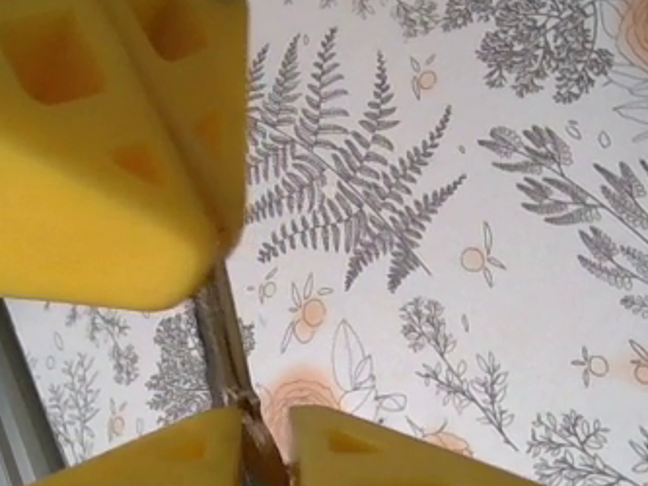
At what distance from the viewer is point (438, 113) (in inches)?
11.30

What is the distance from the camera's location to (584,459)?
0.236 metres

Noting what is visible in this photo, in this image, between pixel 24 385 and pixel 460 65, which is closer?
pixel 460 65

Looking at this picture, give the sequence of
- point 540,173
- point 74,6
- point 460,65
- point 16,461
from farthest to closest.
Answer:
point 16,461
point 460,65
point 540,173
point 74,6

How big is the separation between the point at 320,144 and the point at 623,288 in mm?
131

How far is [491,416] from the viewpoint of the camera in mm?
254

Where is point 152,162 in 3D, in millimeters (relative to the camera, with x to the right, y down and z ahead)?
(-19, -9, 82)

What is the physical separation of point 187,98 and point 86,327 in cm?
30.8

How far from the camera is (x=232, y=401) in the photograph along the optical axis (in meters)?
0.097

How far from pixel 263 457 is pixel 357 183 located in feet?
0.707

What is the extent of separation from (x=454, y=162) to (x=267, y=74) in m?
0.107

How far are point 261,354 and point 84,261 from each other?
230 mm

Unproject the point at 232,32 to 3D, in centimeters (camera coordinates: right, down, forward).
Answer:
(-1.2, -2.8, 9.8)

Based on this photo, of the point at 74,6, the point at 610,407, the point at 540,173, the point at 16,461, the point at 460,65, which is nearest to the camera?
the point at 74,6

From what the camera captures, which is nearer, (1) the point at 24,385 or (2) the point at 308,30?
(2) the point at 308,30

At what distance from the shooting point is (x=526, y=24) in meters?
0.274

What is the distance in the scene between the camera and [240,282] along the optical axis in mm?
324

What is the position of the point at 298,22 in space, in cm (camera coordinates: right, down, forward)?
(-1.2, -10.1, 33.8)

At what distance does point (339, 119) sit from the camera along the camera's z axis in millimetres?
313

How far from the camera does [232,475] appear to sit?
0.076 meters

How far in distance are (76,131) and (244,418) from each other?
1.53 inches

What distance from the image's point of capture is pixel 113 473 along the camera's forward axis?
2.97 inches

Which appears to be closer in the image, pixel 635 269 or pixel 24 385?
pixel 635 269
